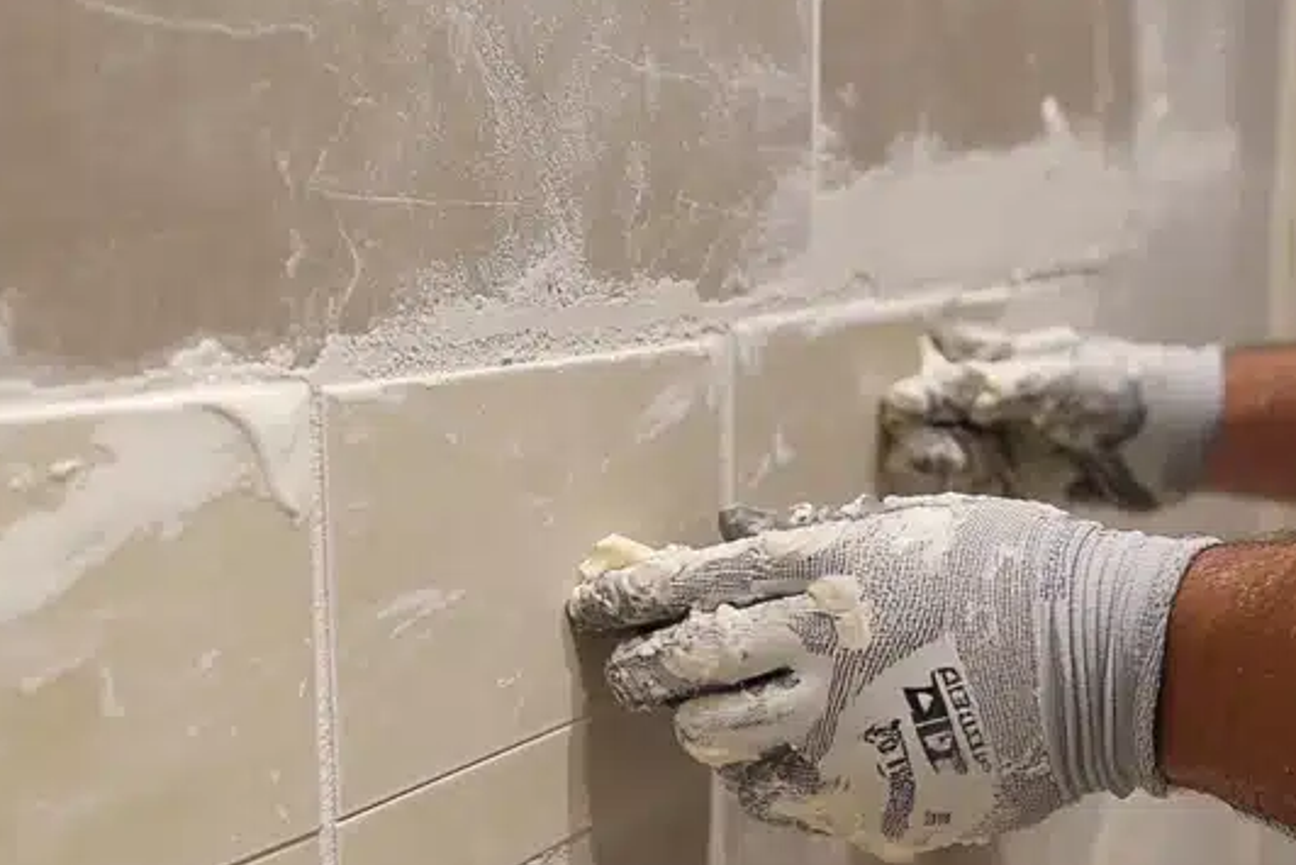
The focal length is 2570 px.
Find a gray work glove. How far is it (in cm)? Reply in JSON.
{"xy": [905, 661], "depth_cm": 87.3}
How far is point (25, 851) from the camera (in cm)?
69.6
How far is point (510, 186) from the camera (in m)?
0.832
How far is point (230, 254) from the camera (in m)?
0.728
